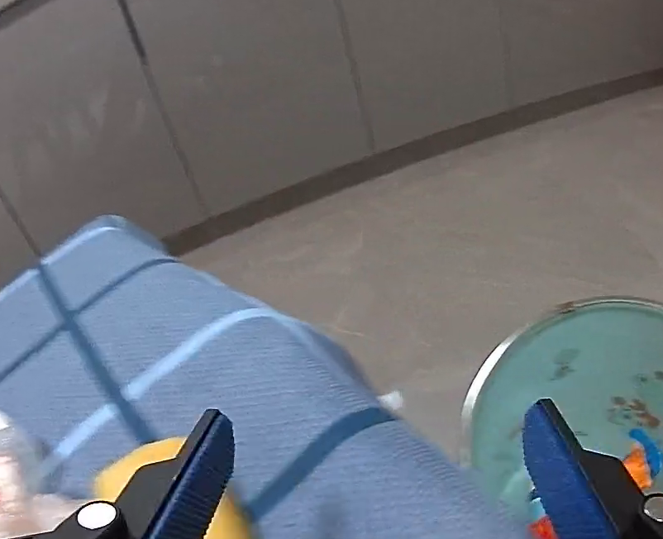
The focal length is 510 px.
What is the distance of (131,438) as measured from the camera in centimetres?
23.2

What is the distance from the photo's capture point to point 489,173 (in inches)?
46.68

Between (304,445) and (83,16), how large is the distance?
3.193 feet

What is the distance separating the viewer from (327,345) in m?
0.297

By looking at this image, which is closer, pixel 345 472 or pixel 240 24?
pixel 345 472

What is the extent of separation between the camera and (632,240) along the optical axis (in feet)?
2.982

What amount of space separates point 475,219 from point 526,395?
2.475ft

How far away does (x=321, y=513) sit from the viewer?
0.181 metres

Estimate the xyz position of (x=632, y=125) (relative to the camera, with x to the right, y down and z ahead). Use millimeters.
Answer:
(833, -412, 1209)

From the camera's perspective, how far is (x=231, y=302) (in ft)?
0.979

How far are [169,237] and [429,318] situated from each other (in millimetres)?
646

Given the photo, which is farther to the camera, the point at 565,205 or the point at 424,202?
the point at 424,202

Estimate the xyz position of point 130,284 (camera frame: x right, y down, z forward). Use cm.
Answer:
(-13.9, 1.0, 33.5)

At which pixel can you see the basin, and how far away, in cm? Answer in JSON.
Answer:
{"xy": [612, 352], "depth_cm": 34.8}

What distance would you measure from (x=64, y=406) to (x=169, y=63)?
0.866 meters

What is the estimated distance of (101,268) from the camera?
1.187ft

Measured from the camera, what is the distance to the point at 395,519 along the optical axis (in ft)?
0.562

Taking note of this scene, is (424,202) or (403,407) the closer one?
(403,407)

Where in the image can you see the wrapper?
(641, 464)
